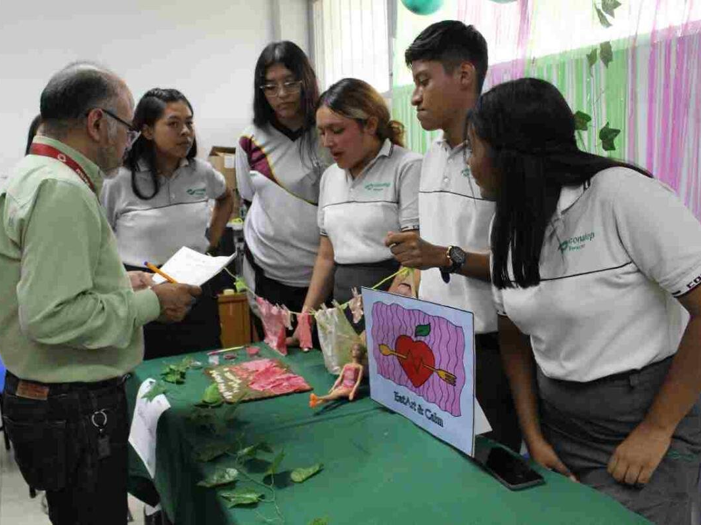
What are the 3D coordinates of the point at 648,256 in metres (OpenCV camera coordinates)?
(0.53, -0.01, 1.04)

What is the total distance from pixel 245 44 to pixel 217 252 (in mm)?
1627

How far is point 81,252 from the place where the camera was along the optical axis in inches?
45.4

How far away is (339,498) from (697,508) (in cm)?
132

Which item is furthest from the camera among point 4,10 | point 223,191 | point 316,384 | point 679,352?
point 4,10

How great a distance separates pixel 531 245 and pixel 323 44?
11.1 feet

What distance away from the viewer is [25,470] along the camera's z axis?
1.27 m

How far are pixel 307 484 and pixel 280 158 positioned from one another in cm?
146

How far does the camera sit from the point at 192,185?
2377 mm

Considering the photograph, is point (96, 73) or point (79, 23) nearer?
point (96, 73)

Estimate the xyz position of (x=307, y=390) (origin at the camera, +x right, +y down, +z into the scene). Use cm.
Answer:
(-11, 35, 156)

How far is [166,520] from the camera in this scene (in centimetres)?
172

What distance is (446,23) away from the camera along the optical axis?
1578mm

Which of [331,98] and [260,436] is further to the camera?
[331,98]

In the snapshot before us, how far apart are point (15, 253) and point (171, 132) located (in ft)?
3.68

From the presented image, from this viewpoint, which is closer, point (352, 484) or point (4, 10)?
point (352, 484)

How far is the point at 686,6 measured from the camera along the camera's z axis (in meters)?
1.66

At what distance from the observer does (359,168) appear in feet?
6.30

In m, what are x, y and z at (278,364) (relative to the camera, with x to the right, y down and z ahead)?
(-0.22, 0.31, 1.77)

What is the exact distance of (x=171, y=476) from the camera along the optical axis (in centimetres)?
137

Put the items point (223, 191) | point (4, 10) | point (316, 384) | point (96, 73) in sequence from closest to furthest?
point (96, 73) < point (316, 384) < point (223, 191) < point (4, 10)

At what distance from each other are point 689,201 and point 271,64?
148 centimetres

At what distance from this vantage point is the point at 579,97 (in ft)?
6.60
